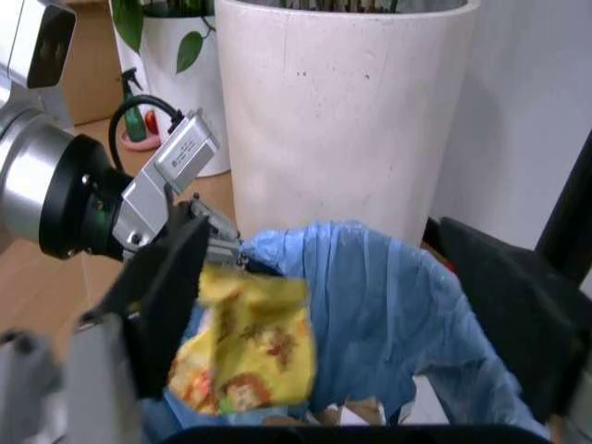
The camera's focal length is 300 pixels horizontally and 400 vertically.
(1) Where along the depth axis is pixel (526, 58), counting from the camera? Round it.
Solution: ~23 in.
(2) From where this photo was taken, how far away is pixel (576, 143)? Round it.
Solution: ~22 in.
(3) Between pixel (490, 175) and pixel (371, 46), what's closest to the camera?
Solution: Pixel (371, 46).
